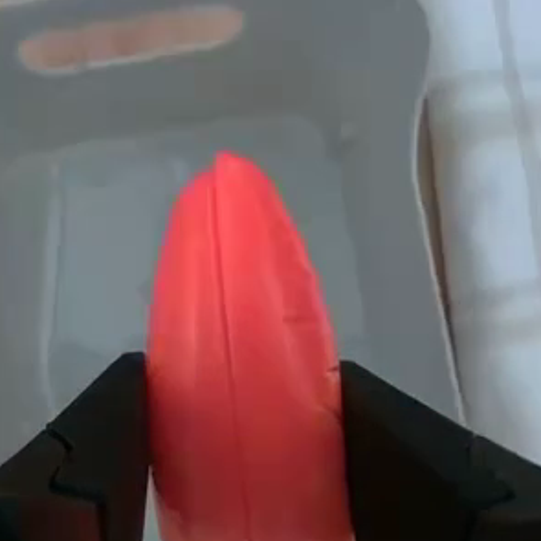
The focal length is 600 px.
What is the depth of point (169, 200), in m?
0.21
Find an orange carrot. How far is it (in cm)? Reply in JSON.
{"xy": [239, 349], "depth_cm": 8.7}
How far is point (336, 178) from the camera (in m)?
0.21
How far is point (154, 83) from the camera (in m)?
0.18
